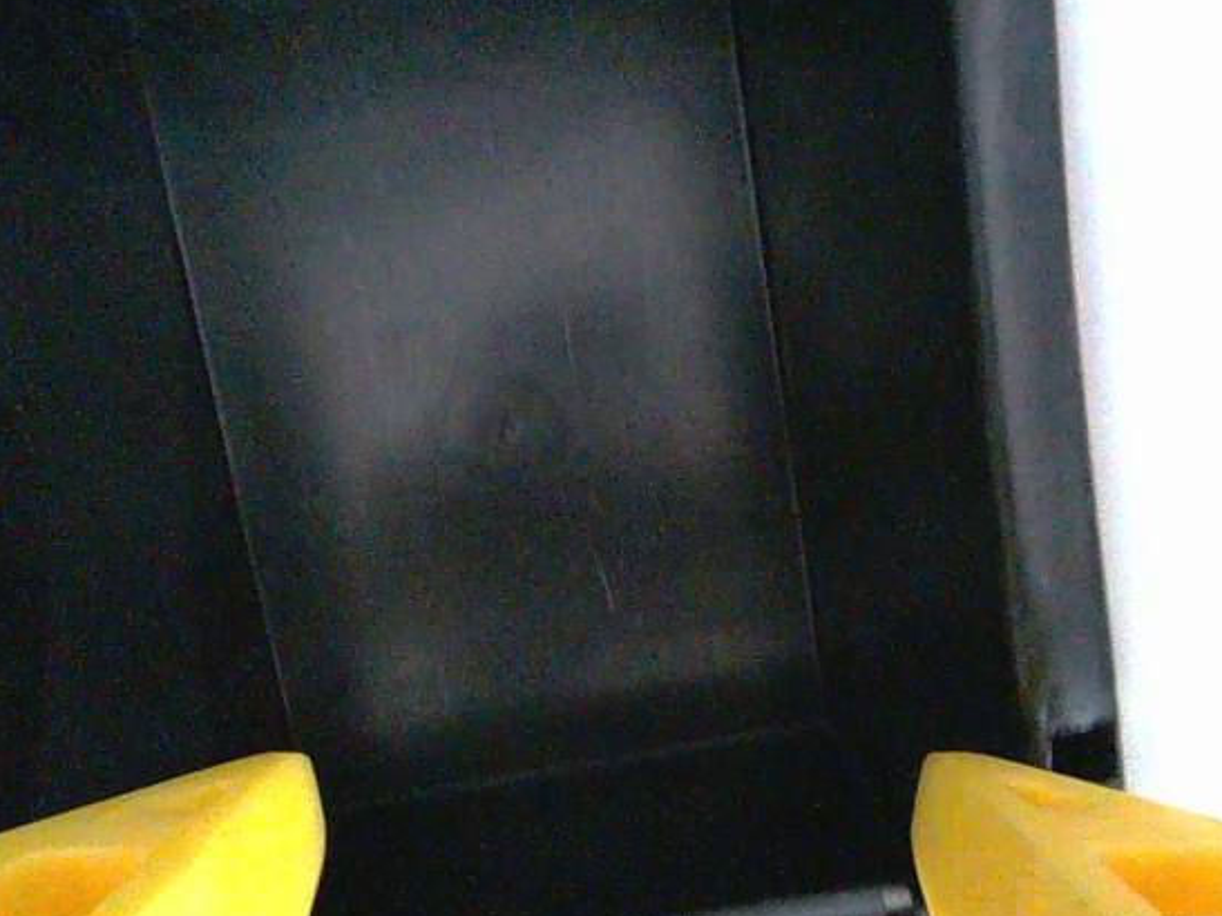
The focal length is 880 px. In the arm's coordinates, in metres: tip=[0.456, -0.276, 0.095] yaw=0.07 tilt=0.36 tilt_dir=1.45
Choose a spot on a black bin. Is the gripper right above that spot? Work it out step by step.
Black bin: at (497, 369)
Spot straight below the gripper: (587, 625)
Error right in the image: about -0.016 m
Error up in the image: about 0.046 m
Image right, in the arm's axes = (cos(yaw), sin(yaw)) = (cos(0.07), sin(0.07)) = (0.998, 0.070)
Image up, in the arm's axes = (-sin(yaw), cos(yaw)) = (-0.070, 0.998)
Move = error right * image right + error up * image up = -0.016 * (0.998, 0.070) + 0.046 * (-0.070, 0.998) = (-0.019, 0.045) m
Target = tip + move = (0.456, -0.276) + (-0.019, 0.045) = (0.437, -0.231) m
Distance to move = sqrt((-0.019)^2 + 0.045^2) = 0.049 m
Lined up (within 0.02 m)? 0.049 >= 0.02, so no
